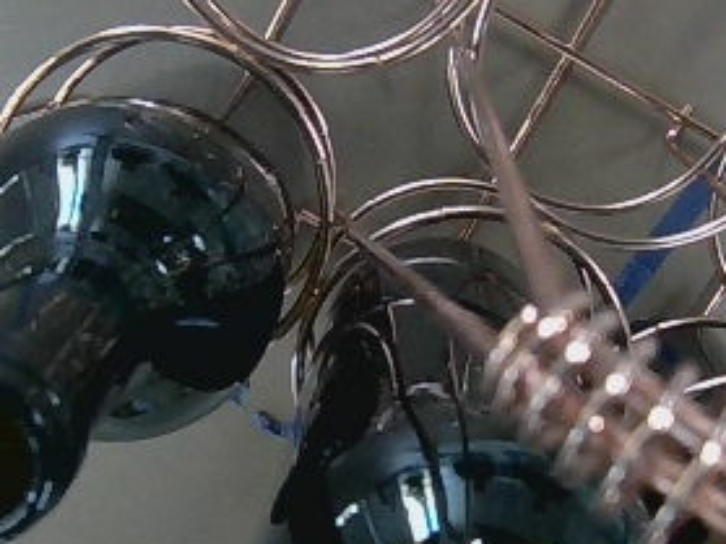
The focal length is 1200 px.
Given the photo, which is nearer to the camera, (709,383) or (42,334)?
(42,334)

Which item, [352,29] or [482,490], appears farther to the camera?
[352,29]

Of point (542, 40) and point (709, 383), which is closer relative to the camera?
point (709, 383)

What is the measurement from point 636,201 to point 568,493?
231 mm

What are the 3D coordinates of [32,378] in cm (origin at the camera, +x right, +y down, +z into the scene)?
(-4.3, 1.4, 15.9)

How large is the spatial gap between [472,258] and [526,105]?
5.8cm

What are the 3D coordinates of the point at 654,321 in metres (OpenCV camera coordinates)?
(0.100, 0.017, 0.410)

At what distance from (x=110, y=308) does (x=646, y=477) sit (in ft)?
0.31

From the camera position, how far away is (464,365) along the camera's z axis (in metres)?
0.23

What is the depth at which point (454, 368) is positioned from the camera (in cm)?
23.3

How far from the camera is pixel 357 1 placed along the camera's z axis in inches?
15.51

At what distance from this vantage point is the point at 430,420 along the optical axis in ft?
0.66

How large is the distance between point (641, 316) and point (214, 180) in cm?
21.6

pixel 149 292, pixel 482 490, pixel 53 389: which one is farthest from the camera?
pixel 149 292

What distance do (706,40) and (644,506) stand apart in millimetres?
259

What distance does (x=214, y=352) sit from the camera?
0.793 feet

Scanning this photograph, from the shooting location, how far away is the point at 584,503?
0.18 meters

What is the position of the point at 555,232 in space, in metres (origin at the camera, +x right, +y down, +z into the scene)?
(0.063, -0.013, 0.397)

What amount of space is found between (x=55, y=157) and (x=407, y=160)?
17.7 cm

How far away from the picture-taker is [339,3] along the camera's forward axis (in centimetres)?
39.4

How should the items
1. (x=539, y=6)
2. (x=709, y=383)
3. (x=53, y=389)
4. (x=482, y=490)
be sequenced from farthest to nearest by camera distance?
(x=539, y=6)
(x=709, y=383)
(x=482, y=490)
(x=53, y=389)

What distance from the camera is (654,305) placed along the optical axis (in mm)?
413

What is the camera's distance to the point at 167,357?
0.764ft
